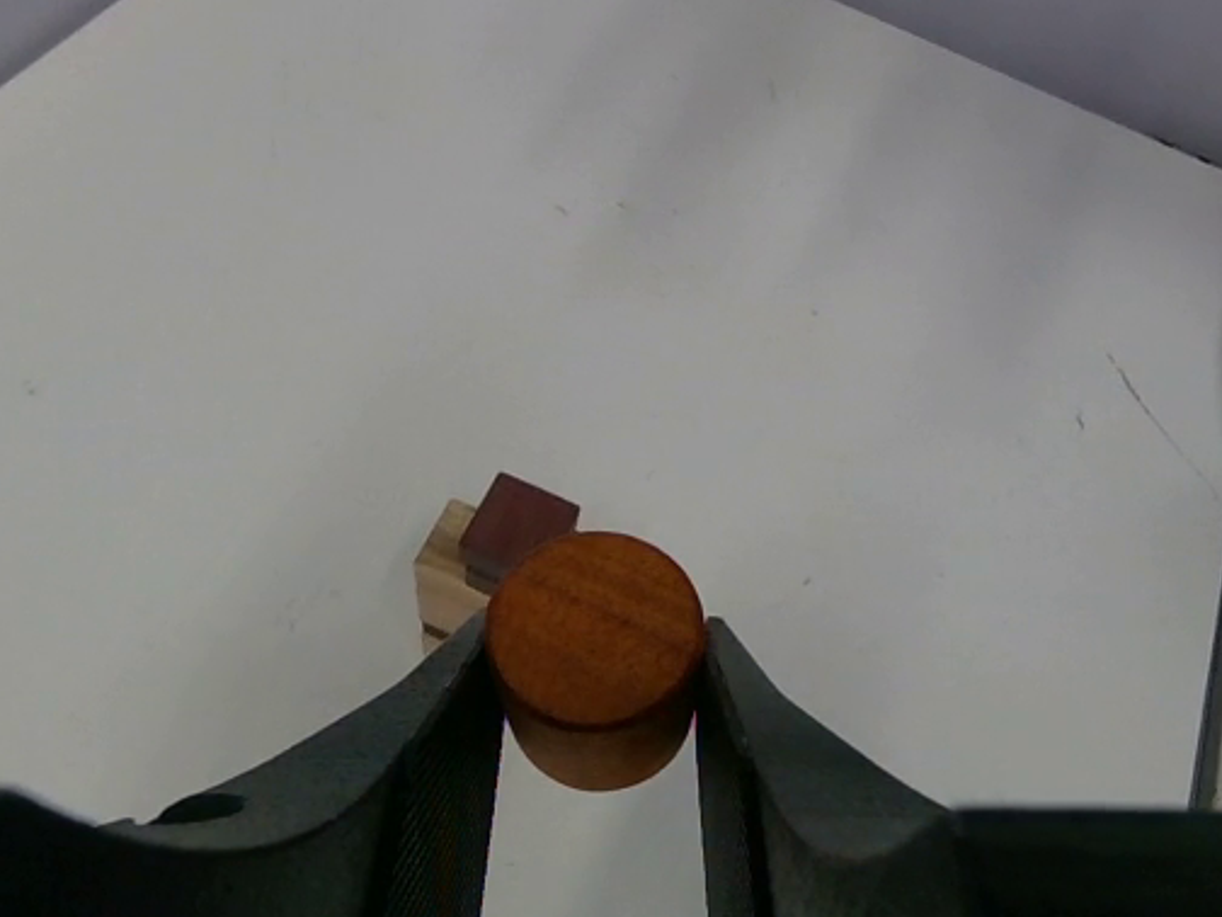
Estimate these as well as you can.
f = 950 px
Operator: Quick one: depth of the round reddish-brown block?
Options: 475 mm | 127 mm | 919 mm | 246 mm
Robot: 127 mm
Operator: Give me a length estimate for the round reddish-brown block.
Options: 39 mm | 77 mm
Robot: 39 mm
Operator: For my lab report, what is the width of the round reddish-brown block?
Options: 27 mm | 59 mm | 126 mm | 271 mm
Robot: 27 mm
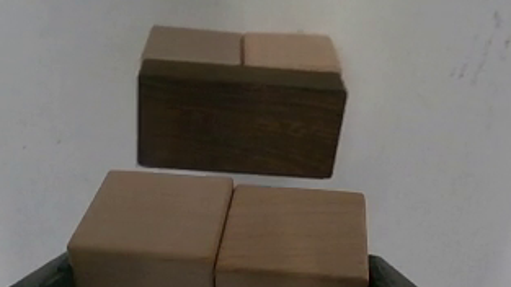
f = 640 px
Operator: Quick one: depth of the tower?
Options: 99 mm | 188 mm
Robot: 188 mm
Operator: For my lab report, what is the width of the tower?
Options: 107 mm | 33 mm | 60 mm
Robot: 60 mm
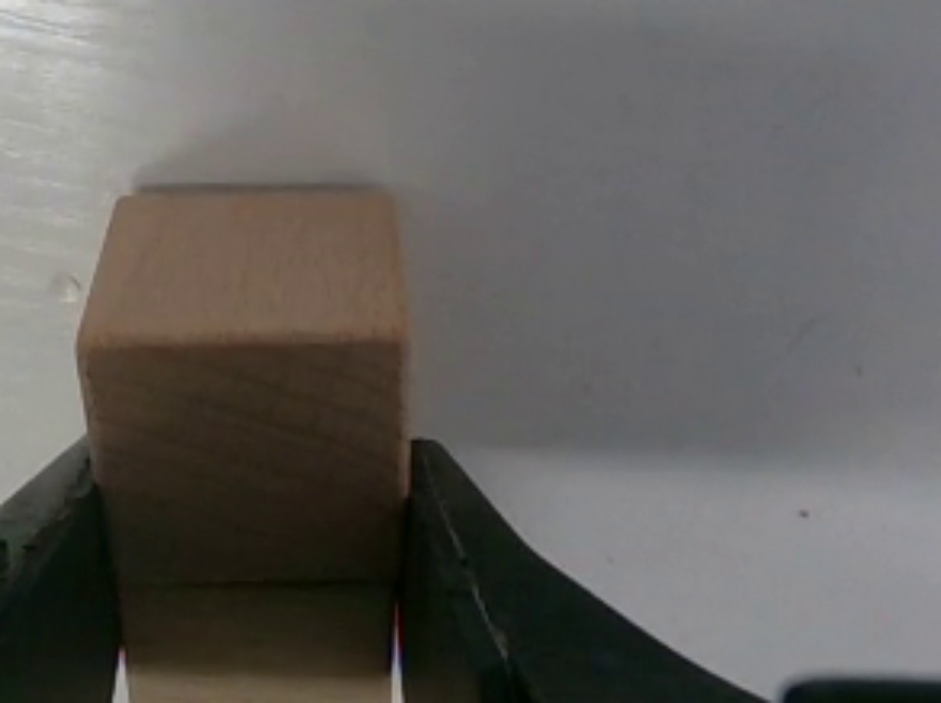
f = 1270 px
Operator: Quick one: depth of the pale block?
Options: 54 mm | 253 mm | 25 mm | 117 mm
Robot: 117 mm
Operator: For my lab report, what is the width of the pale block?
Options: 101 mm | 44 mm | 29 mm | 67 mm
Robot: 29 mm
